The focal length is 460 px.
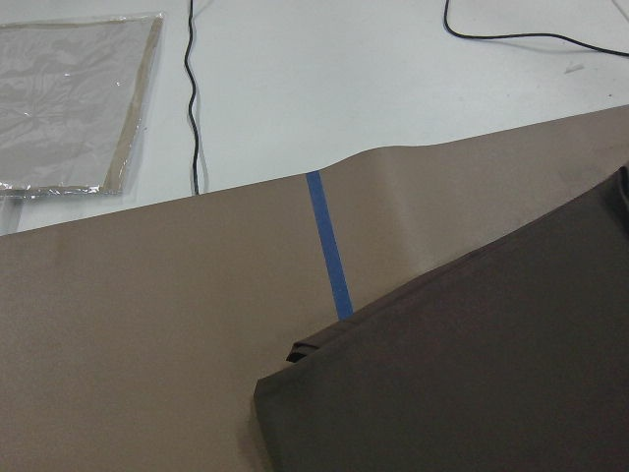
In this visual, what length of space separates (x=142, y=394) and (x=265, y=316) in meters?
0.088

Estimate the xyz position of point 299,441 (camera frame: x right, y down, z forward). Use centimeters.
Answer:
(-0.9, 11.0, 25.0)

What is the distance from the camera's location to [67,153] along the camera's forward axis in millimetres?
498

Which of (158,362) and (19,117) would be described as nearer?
(158,362)

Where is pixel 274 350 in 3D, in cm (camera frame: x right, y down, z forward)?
(-2.5, 6.9, 28.4)

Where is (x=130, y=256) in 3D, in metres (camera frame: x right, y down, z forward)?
(-0.131, 0.012, 0.324)

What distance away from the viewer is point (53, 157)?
19.54 inches

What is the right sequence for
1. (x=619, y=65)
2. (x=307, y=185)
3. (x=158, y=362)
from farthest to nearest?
(x=619, y=65)
(x=307, y=185)
(x=158, y=362)

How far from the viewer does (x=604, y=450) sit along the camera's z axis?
0.235m

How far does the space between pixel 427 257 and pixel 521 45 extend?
366 millimetres

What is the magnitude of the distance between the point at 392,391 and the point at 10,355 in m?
0.247

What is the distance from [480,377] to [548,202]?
0.136 meters

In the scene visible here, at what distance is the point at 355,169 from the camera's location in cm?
33.8

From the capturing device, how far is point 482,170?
1.084 ft

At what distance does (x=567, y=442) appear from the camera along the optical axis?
9.39 inches

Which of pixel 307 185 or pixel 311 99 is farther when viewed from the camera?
pixel 311 99

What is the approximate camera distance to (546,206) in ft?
1.030

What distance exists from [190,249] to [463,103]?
1.116 ft

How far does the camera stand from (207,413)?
0.270 metres

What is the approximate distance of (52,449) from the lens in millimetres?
269

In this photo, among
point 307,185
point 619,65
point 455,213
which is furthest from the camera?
point 619,65

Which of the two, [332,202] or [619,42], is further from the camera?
[619,42]

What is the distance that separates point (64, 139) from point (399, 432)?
47.0 centimetres
